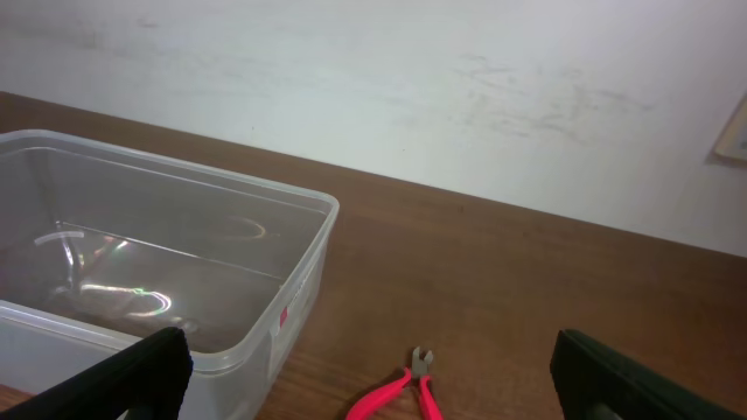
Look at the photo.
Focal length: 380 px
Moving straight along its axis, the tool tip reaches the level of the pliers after 12.4 centimetres.
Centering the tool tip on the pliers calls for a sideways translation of 1.1 centimetres right.
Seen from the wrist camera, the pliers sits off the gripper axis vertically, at 16.9 centimetres down.
